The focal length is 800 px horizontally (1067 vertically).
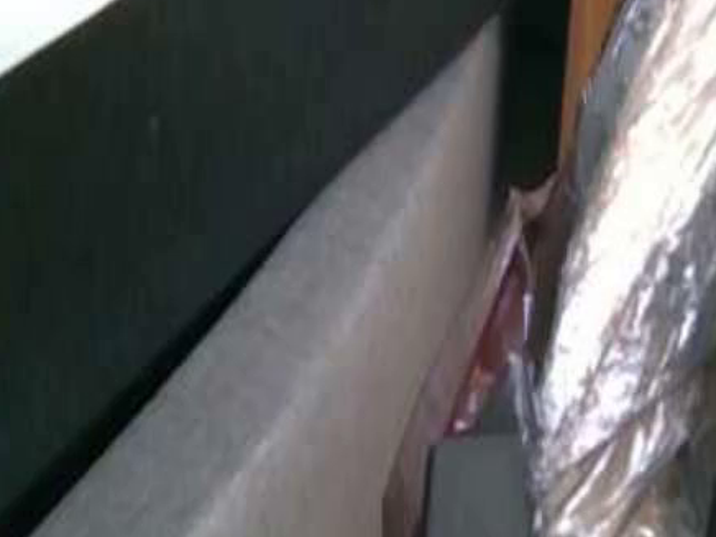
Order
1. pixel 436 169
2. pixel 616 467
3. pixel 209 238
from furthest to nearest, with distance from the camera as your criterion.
pixel 436 169, pixel 209 238, pixel 616 467

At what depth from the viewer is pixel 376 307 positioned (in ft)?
1.23

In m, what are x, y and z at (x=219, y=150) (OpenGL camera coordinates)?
(-0.048, 0.031, -0.302)

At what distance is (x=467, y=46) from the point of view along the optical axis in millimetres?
472

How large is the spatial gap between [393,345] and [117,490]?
161 mm

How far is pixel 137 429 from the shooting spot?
302mm

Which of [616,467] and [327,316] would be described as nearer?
[616,467]

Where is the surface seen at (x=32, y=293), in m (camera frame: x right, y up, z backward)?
(-0.091, -0.006, -0.244)

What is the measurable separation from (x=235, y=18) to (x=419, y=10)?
0.435ft

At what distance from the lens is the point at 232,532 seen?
298mm

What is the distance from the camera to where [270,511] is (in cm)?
32.0

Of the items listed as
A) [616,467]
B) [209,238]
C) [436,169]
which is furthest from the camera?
[436,169]

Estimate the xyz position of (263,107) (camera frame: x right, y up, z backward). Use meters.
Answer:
(-0.034, 0.045, -0.317)

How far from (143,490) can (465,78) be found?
0.26m

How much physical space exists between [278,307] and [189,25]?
0.10 metres

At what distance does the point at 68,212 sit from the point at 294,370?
0.11 m

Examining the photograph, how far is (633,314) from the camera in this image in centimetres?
10.0

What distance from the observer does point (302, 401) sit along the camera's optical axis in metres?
0.33

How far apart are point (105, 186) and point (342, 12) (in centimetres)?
12.4

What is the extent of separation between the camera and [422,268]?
0.43 m

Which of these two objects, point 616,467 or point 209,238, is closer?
point 616,467

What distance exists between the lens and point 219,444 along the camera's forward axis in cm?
30.4

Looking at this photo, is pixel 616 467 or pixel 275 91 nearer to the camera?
pixel 616 467
